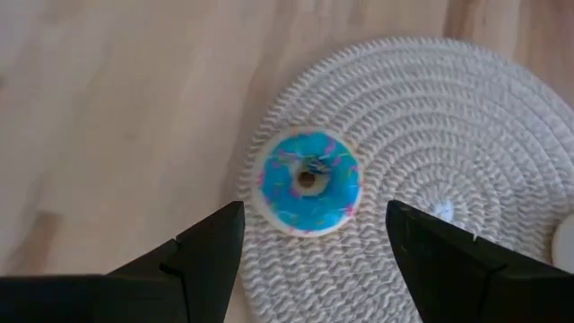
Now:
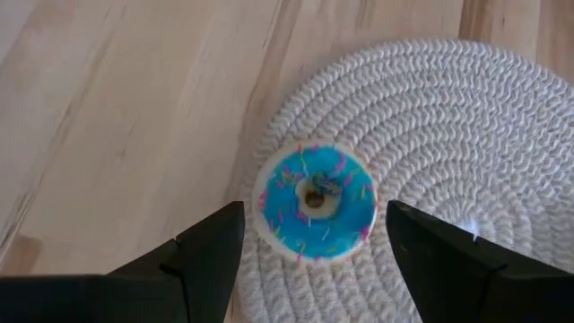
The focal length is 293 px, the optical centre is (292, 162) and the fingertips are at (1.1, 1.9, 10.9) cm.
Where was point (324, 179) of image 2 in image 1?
[315, 161]
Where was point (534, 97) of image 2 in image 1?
[509, 92]
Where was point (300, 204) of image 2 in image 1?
[293, 182]
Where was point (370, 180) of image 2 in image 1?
[357, 163]
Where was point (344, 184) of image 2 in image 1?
[333, 165]
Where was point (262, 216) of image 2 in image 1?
[260, 193]
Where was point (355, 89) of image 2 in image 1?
[345, 81]
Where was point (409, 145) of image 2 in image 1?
[393, 133]
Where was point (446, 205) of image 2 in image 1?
[425, 187]
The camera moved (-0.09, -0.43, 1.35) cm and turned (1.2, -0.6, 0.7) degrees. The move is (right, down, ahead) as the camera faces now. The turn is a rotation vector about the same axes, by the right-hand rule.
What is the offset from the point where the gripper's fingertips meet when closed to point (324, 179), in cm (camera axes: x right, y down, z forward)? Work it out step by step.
Match in image 1: (315, 161)
Lens distortion: small
Without the rotation = (315, 161) rotated by (-1.2, 0.6, -0.7) degrees = (318, 167)
Parallax in y = 167 - 179 = -12 px
Pixels from centre = 167 - 162 = 5 px
Depth = (focal length · move down - pixels from centre · move ahead) / parallax = (293 · (-0.43) - 5 · 1.35) / (-12) = (-125.99 - 6.75) / (-12) = -132.74 / (-12) = 11.1 cm
Right of the camera = (x - centre x) · depth / focal length = (324 - 292) · 11.1 / 293 = 1.2 cm
Down from the camera = (y - centre y) · depth / focal length = (179 - 162) · 11.1 / 293 = 0.6 cm
Offset = (right, down, depth) - fingertips = (1.2, 0.6, 11.1) - (1.1, 1.9, 10.9) = (0.1, -1.3, 0.2) cm
Between the fingers? maybe
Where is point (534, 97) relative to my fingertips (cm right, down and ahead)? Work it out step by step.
Match in image 1: (509, 92)
Lens distortion: small
Without the rotation = (509, 92) rotated by (-1.2, 0.6, -0.7) degrees = (512, 95)
Parallax in x = 512 - 534 = -22 px
Pixels from centre = 512 - 292 = 220 px
Depth = (focal length · move right - pixels from centre · move ahead) / parallax = (293 · (-0.09) - 220 · 1.35) / (-22) = (-26.37 - 297) / (-22) = -323.37 / (-22) = 14.7 cm
Right of the camera ≈ 12.4 cm
Down from the camera ≈ -3.3 cm
Offset = (right, down, depth) - fingertips = (12.4, -3.3, 14.7) - (1.1, 1.9, 10.9) = (11.3, -5.2, 3.8) cm
Between the fingers? no
